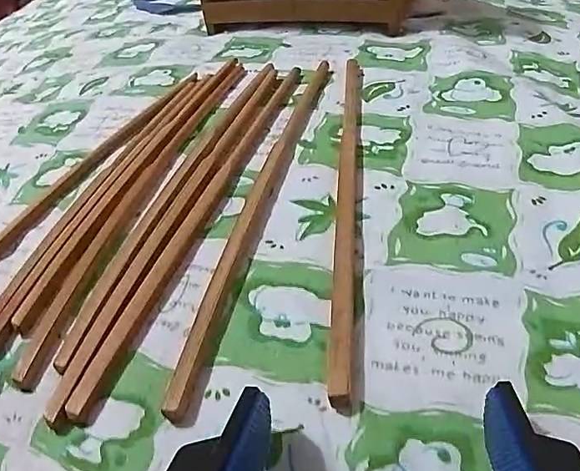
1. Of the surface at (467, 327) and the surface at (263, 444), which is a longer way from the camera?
the surface at (467, 327)
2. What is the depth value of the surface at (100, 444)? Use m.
0.132 m
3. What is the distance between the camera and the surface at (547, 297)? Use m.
0.144 m
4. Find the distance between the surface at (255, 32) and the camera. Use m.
0.340 m
